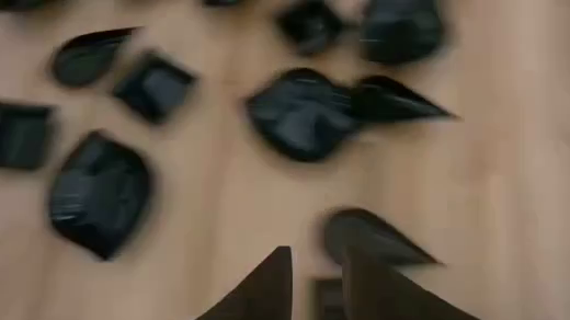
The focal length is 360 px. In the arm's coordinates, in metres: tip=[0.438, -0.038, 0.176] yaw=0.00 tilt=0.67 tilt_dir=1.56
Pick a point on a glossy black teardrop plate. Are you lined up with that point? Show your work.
Glossy black teardrop plate: at (103, 185)
Where the gripper would land if lowered straight down: (296, 293)
Offset right in the image ≈ -0.153 m
Offset up in the image ≈ 0.078 m
Image right, in the arm's axes = (cos(yaw), sin(yaw)) = (cos(0.00), sin(0.00)) = (1.000, 0.000)
Image up, in the arm's axes = (-sin(yaw), cos(yaw)) = (0.000, 1.000)
Move = offset right * image right + offset up * image up = -0.153 * (1.000, 0.000) + 0.078 * (0.000, 1.000) = (-0.153, 0.078) m
Target = tip + move = (0.438, -0.038) + (-0.153, 0.078) = (0.285, 0.040) m
Length of the move = sqrt((-0.153)^2 + 0.078^2) = 0.172 m
Lined up (within 0.02 m)? 0.172 >= 0.02, so no
